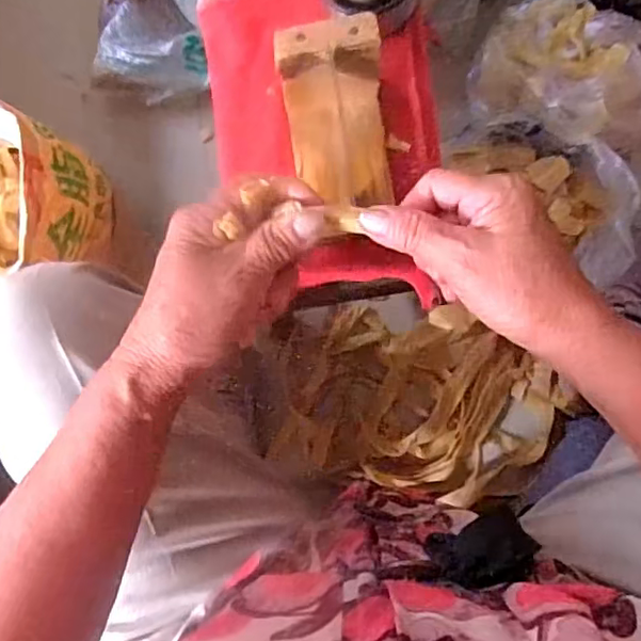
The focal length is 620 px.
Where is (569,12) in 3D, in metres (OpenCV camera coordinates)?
(0.303, -0.375, 0.760)

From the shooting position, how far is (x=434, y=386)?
794 mm

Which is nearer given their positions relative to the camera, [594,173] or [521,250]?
[521,250]

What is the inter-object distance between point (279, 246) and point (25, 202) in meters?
0.256

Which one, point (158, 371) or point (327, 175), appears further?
point (327, 175)

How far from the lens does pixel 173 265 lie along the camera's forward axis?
1.023 feet

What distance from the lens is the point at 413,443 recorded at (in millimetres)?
781

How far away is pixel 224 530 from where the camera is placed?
425 mm

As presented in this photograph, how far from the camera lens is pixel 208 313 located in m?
0.303

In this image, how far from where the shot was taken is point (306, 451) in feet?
2.635

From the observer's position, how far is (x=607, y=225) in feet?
2.386

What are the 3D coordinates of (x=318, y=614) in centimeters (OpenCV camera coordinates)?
(-0.1, 12.2, 25.6)

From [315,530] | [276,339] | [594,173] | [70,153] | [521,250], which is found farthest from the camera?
[276,339]

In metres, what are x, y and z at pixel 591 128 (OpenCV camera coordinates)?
(0.310, -0.220, 0.713)

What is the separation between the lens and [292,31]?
34.3 cm

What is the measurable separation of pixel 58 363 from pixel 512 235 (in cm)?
28.5

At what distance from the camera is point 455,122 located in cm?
79.5

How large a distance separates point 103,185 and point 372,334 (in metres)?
0.383

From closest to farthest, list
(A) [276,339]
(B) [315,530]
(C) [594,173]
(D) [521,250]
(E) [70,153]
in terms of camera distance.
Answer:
(D) [521,250] → (B) [315,530] → (E) [70,153] → (C) [594,173] → (A) [276,339]

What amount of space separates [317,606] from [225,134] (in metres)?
0.304

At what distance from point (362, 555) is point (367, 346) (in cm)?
48.0

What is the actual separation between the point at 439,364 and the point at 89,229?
455 millimetres

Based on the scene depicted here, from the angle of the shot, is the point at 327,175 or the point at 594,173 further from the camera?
the point at 594,173
